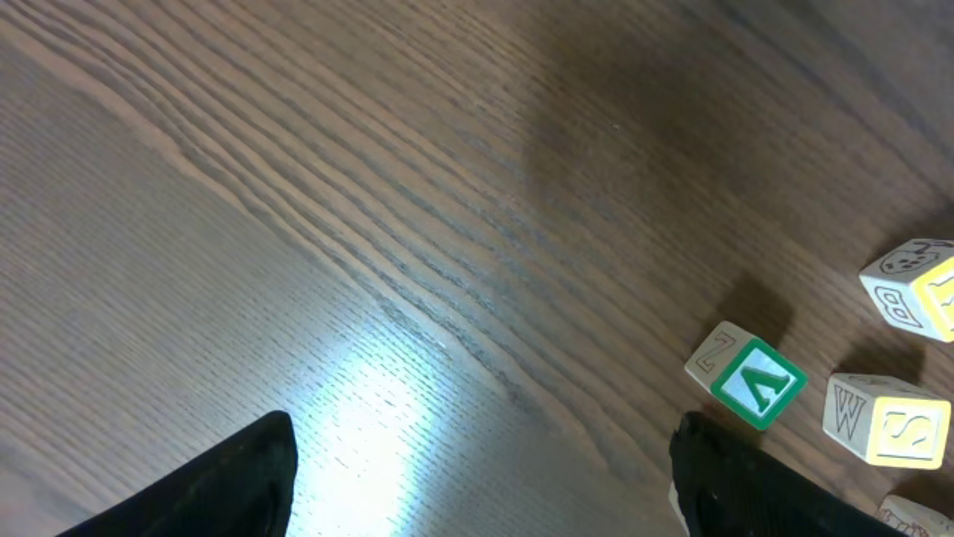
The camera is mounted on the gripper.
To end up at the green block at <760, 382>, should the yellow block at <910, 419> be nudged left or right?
left
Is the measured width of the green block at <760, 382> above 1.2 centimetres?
yes
